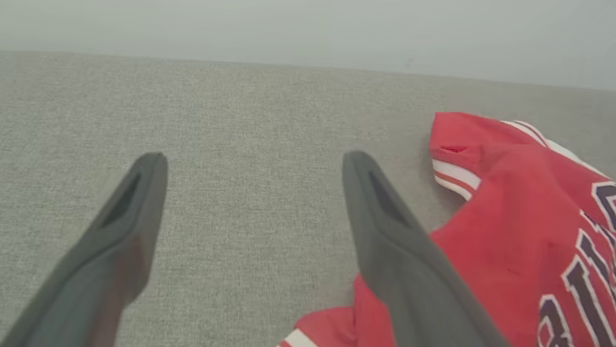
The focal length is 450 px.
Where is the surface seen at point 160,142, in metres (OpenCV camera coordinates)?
(-0.109, -0.023, 0.319)

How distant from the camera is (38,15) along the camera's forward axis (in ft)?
1.782

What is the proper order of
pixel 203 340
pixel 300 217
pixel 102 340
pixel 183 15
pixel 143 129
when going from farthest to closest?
1. pixel 183 15
2. pixel 143 129
3. pixel 300 217
4. pixel 203 340
5. pixel 102 340

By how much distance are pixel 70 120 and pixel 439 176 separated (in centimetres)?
28.0

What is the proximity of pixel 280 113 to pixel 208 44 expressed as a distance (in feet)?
0.925

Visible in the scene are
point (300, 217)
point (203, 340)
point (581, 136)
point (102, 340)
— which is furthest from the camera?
point (581, 136)

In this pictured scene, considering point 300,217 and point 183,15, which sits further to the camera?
point 183,15

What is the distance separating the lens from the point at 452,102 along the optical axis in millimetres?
441

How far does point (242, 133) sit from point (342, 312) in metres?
0.165

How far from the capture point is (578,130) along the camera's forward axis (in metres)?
0.428

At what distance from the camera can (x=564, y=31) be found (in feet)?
2.169

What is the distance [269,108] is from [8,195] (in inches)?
8.09

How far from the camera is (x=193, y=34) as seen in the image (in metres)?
0.588

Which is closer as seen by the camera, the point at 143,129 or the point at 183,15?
the point at 143,129

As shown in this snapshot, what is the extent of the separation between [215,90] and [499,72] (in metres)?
0.482

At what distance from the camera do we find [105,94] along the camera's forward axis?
0.365 meters

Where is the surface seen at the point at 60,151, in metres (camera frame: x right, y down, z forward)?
(-0.174, -0.015, 0.296)

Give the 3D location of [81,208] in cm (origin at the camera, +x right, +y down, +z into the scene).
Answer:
(-13.8, 2.2, 26.1)

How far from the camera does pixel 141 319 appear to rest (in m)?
0.218

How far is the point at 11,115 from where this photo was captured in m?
0.322

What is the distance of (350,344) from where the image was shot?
0.219 meters

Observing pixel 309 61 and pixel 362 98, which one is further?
pixel 309 61

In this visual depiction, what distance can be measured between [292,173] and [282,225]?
48mm
